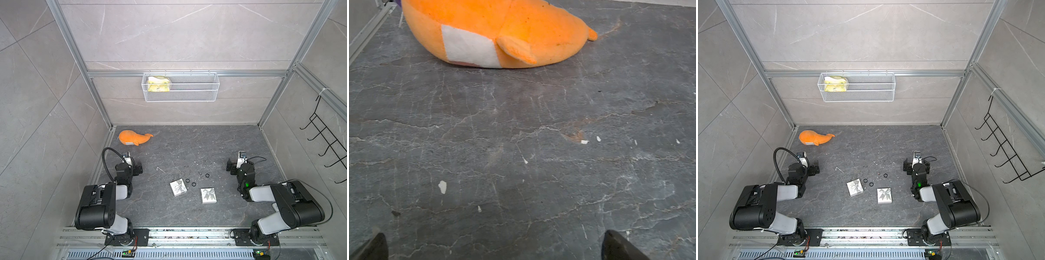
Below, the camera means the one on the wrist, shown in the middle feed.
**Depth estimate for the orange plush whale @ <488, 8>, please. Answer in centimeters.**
19.2 cm from the camera.

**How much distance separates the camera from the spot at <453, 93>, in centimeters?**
Maybe 22.3 cm.

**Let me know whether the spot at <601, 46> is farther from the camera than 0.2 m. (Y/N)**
Y.

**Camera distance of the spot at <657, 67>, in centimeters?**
That's 28.1 cm.

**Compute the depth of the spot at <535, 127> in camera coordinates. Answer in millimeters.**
The camera is 210 mm from the spot at <535, 127>.

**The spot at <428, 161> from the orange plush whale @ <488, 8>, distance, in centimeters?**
Just about 13.9 cm.

